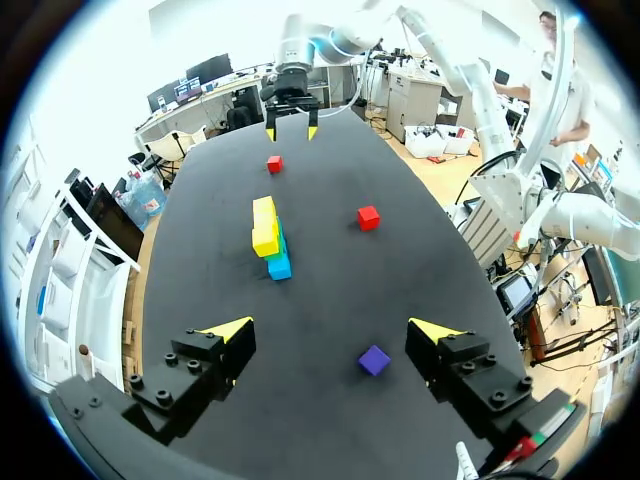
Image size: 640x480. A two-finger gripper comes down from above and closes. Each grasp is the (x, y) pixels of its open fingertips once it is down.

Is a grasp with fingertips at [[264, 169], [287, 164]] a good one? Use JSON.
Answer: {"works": true}

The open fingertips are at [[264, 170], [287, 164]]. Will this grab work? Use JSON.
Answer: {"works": true}

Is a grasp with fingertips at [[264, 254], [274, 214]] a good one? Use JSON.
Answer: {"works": false, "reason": "too_narrow"}

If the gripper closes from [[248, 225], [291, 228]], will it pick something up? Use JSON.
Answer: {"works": true}

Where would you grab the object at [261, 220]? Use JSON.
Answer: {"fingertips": [[250, 238], [288, 225]]}

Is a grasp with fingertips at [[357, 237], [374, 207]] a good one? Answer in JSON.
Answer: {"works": true}

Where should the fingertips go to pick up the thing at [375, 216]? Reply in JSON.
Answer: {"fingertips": [[352, 213], [386, 225]]}

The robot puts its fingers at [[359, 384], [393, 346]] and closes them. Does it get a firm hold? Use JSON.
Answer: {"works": true}

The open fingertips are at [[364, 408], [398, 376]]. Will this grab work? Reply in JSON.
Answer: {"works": false, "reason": "misses"}

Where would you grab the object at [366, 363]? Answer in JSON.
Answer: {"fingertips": [[357, 374], [385, 348]]}

